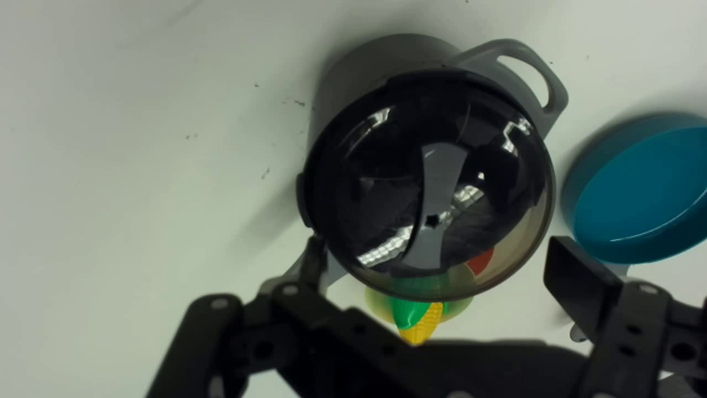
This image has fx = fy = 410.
Operator: Determine whether the lid at (428, 169) is narrower than 2.6 inches.
Robot: no
Operator: Ranking the lid at (428, 169) and the shallow round teal pan by distance from the camera, which comes out farther?
Robot: the shallow round teal pan
